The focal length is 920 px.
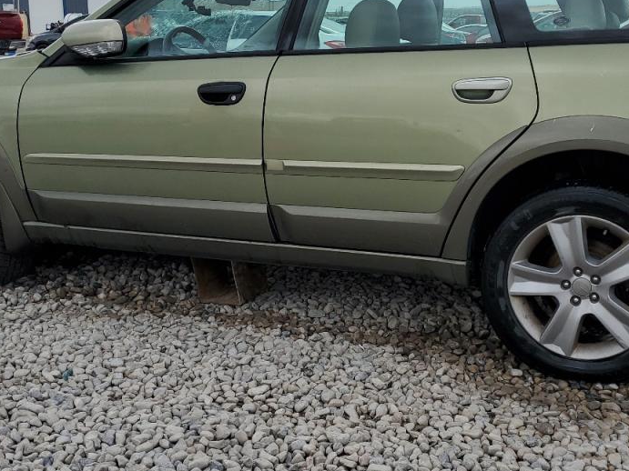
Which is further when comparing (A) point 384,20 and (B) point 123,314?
(B) point 123,314

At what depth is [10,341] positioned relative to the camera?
400cm

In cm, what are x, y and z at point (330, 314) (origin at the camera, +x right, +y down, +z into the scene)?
(8, 36, 419)

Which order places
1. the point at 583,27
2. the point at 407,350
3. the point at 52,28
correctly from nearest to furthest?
the point at 583,27 < the point at 407,350 < the point at 52,28

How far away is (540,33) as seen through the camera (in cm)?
323

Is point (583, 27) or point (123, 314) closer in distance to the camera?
point (583, 27)

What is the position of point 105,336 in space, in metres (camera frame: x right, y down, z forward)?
(-0.88, 0.43, 4.02)

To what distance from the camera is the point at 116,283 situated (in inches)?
186

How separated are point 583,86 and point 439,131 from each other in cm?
53

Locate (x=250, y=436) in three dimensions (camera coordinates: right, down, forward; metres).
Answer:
(-0.21, 0.67, 3.10)

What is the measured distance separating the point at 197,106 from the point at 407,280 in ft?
4.78

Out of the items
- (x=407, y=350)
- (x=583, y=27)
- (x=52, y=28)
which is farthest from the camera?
(x=52, y=28)

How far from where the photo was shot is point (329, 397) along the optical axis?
3.36m

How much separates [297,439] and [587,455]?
0.94 meters

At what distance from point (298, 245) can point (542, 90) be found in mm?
1190

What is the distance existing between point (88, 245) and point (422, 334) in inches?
63.1

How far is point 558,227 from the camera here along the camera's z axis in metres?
3.21

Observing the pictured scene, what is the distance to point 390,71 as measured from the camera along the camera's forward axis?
340 cm

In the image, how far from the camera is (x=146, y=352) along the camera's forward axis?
12.6ft

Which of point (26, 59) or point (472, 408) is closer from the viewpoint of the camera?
point (472, 408)

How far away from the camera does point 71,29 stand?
152 inches

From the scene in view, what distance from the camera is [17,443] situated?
10.2 ft

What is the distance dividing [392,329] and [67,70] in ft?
6.02
